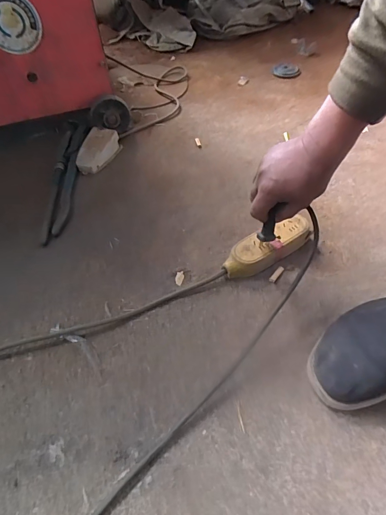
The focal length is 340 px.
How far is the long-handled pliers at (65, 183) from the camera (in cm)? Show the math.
Edge pixels: (75, 122), (46, 245)
Physical span across the line of sight ≈ 27.0 cm
Apparent span = √((75 − 46)² + (245 − 122)²) = 126 px
Depth = focal length × physical span ÷ apparent span = 340 × 27.0 ÷ 126 = 72.9 cm
